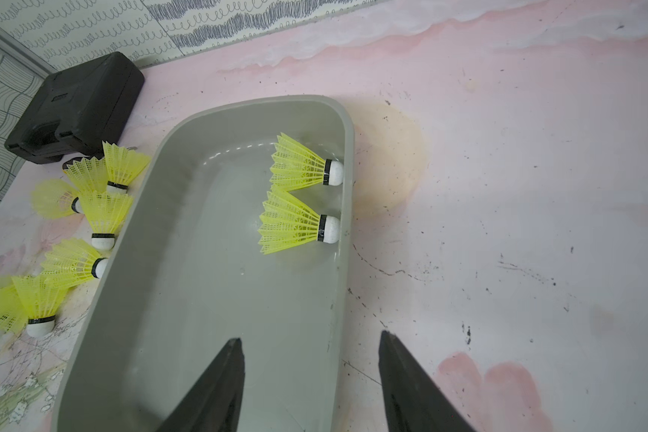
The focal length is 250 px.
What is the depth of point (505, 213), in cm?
22.6
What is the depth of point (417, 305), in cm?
22.0
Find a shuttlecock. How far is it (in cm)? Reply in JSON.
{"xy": [301, 170], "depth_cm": 26.4}
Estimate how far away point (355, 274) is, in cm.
24.7
